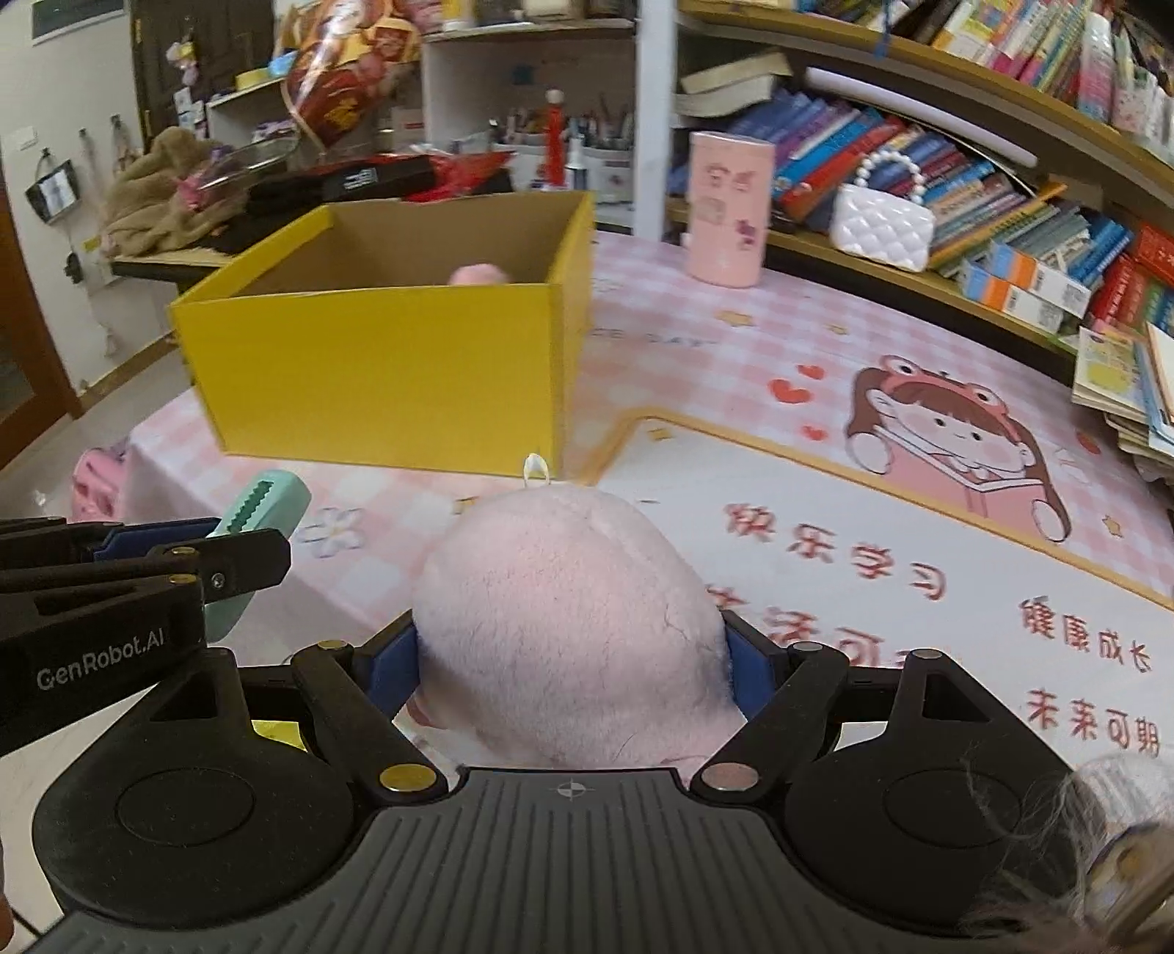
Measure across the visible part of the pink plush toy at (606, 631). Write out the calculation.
Physical span ≈ 7.1 cm
Edge pixels: (413, 616), (724, 641)
Span in pixels = √((724 - 413)² + (641 - 616)²) = 312 px
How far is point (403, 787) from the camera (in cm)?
5.4
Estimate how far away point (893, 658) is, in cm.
22.9
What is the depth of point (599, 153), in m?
0.76
